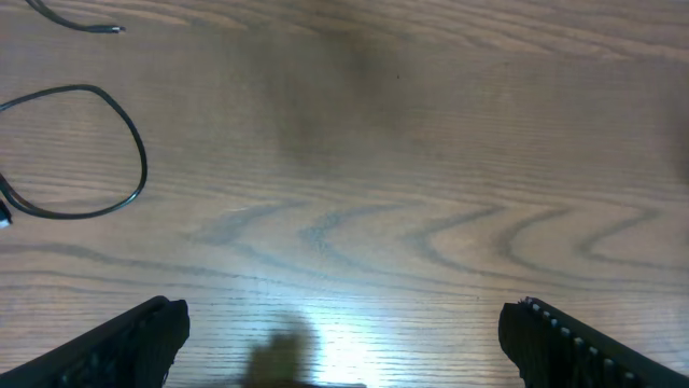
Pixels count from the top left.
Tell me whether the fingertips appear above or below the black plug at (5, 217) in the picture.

below

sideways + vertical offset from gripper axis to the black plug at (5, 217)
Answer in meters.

left by 0.324 m and down by 0.092 m

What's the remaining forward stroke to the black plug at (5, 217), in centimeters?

21.4 cm

